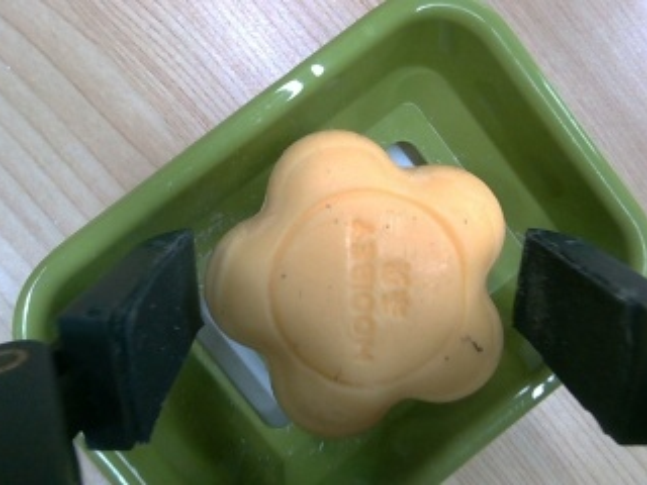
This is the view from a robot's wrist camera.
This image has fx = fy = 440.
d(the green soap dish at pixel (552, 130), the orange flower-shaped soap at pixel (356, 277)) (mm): 61
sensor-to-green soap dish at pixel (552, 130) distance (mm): 101
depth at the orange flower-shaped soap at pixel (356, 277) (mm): 83
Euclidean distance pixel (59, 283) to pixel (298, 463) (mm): 76
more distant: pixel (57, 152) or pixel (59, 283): pixel (57, 152)
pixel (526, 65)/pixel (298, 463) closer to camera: pixel (526, 65)
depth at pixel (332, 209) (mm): 80
